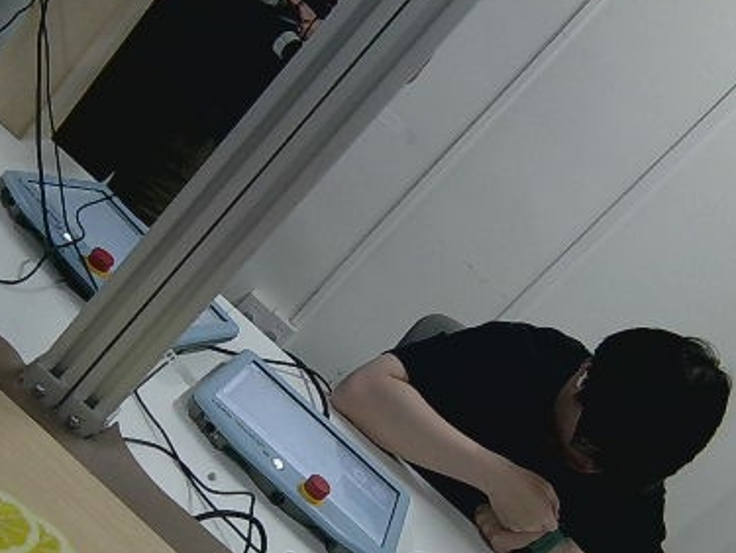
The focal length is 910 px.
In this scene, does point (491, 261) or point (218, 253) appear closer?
point (218, 253)

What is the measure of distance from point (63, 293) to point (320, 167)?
536 mm

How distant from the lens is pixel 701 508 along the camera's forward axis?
2563 millimetres

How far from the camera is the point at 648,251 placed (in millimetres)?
2469

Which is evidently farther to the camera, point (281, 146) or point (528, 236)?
point (528, 236)

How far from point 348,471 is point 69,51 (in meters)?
0.670

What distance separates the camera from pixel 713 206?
242.8 cm

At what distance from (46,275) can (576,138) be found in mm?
1731

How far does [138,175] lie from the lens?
1.626 metres

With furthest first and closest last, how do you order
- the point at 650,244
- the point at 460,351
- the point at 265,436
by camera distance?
the point at 650,244, the point at 460,351, the point at 265,436

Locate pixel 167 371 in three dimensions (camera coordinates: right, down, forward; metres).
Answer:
(-0.233, 0.111, 1.044)

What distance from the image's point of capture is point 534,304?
2.530 meters

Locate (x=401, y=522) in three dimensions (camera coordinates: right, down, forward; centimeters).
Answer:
(4.1, 30.3, 110.1)

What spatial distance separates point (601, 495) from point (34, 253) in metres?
0.898

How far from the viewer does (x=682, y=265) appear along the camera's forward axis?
2.467 m

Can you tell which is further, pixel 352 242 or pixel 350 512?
pixel 352 242

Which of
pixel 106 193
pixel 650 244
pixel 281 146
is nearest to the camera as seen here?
pixel 281 146

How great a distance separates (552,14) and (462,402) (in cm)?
139.6

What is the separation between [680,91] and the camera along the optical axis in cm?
238.7

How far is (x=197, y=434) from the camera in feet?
3.201

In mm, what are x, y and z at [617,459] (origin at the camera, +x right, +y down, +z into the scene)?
(343, 253, 1245)

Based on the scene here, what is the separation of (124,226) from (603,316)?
5.397 ft

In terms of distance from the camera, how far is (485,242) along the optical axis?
2522mm
